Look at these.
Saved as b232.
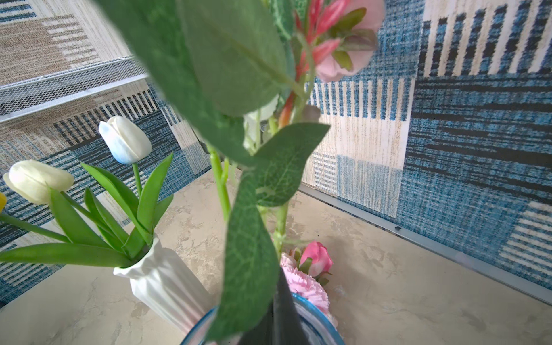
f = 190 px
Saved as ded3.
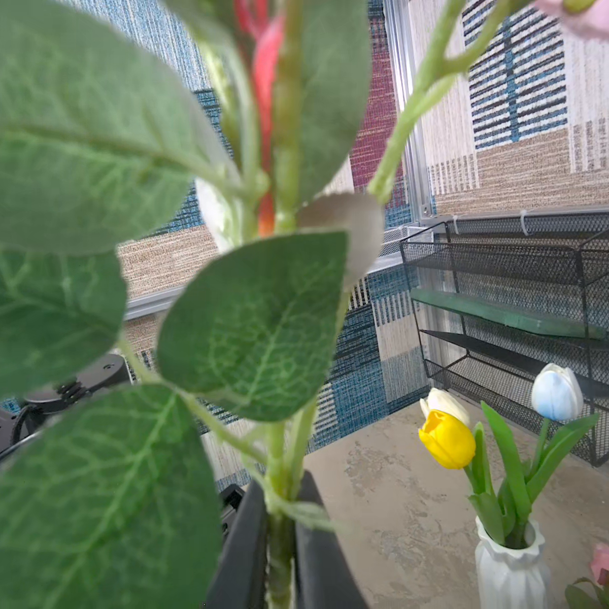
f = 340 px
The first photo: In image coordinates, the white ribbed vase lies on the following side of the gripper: left.
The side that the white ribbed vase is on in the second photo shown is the right.
